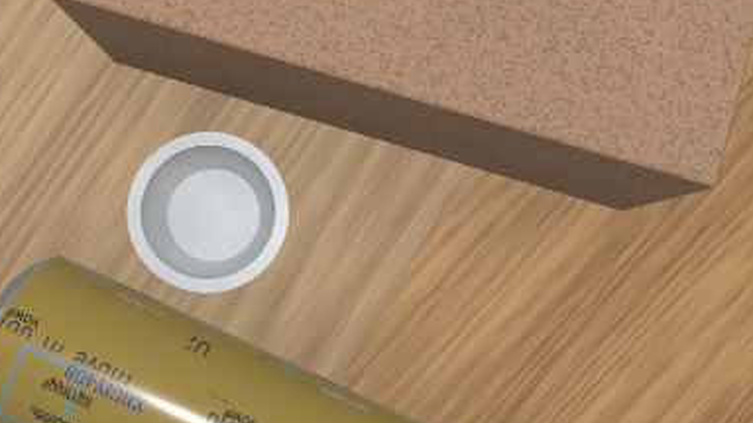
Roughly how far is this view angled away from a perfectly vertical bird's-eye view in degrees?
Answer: 6
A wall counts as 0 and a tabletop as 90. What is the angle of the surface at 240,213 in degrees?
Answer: 90
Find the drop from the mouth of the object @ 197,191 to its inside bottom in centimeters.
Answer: 1.2
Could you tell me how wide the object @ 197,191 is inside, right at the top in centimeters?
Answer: 4.3
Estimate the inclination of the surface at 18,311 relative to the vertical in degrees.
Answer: 65
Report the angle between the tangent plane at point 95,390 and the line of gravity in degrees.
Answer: 86
